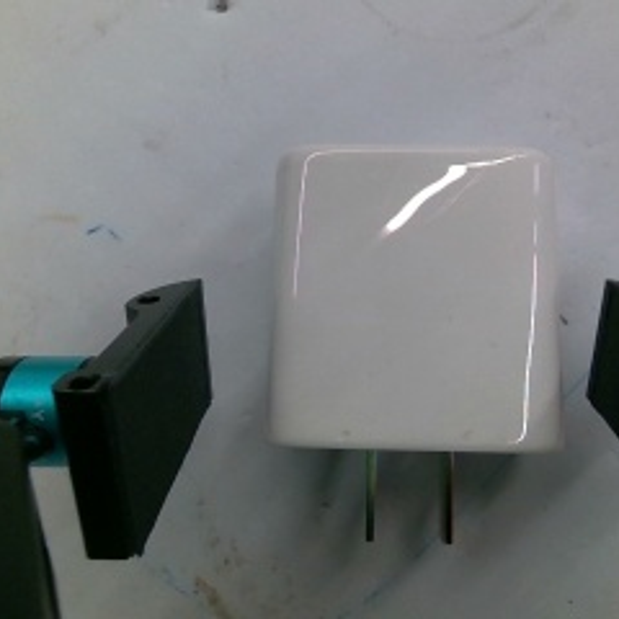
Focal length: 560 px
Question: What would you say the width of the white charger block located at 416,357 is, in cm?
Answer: 4.3

